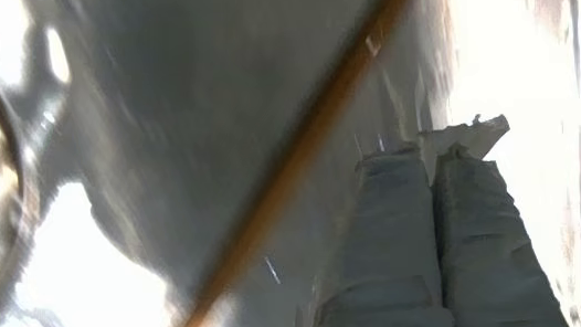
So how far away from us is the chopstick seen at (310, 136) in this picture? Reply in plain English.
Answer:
About 225 mm.
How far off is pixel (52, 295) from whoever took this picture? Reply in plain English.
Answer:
It's roughly 221 mm from the lens.
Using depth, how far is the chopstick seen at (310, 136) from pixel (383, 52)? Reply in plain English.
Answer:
Approximately 35 mm.
